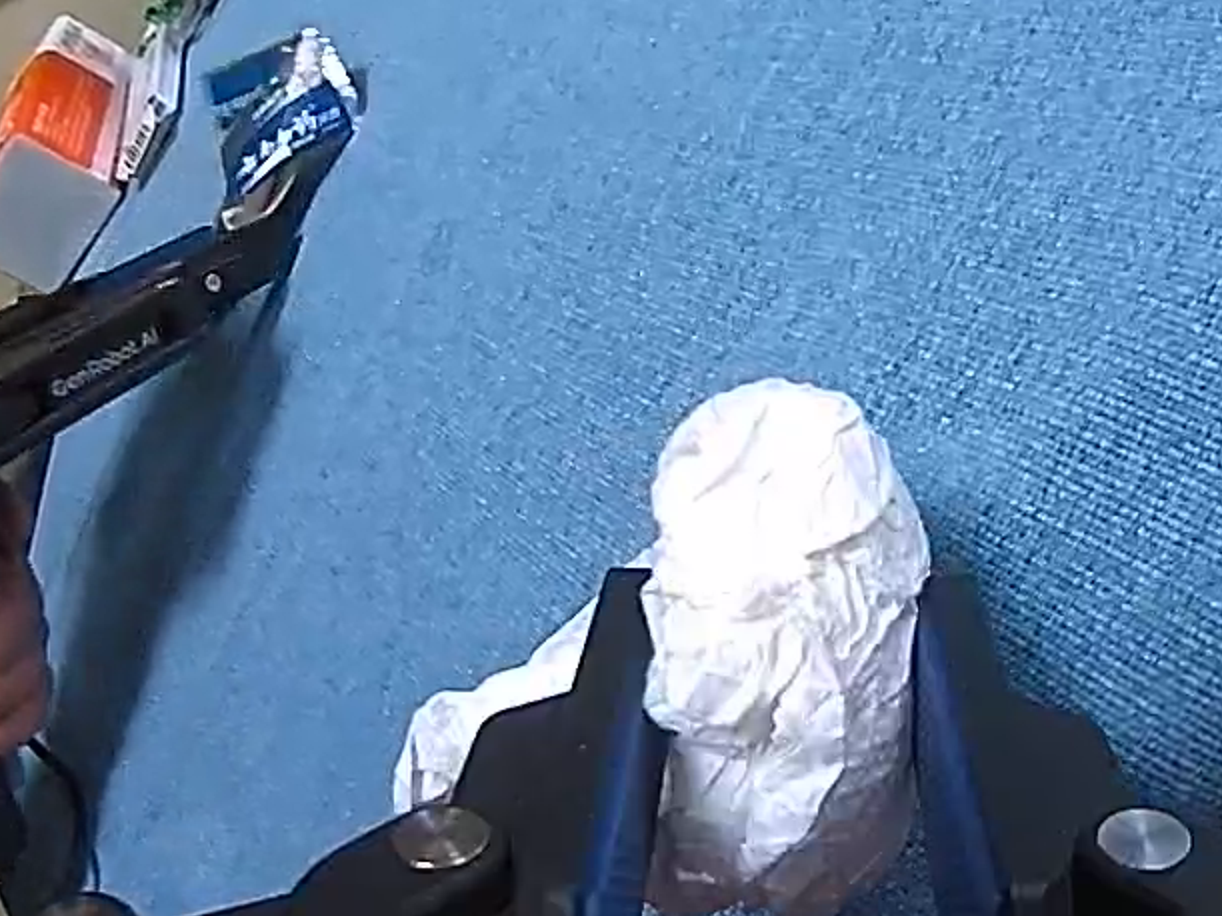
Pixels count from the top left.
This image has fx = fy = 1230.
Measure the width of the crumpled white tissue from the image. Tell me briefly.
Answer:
2.3 cm or so.
